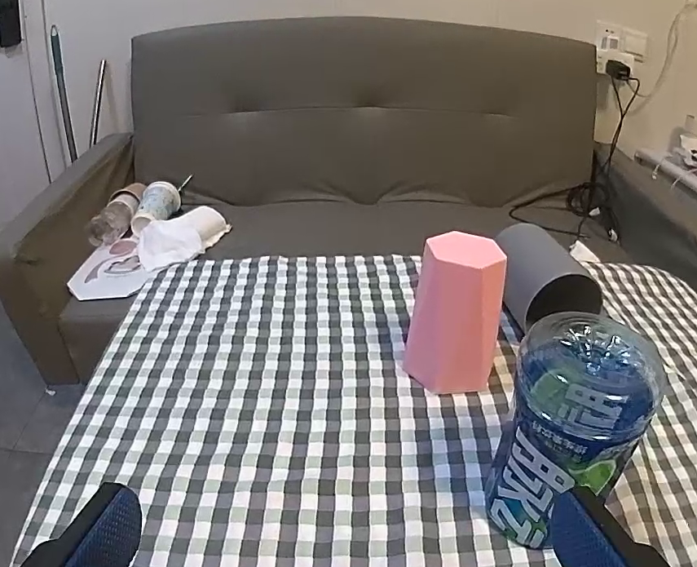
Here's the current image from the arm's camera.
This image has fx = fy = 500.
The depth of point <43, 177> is 50.7 inches.
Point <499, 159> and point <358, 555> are 43.1 inches apart.
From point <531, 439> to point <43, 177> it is 60.0 inches.
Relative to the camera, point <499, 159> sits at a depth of 45.6 inches.
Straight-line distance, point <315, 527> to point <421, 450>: 3.2 inches.
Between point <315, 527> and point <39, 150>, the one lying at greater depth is point <39, 150>.
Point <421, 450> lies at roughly 11.2 inches from the camera.
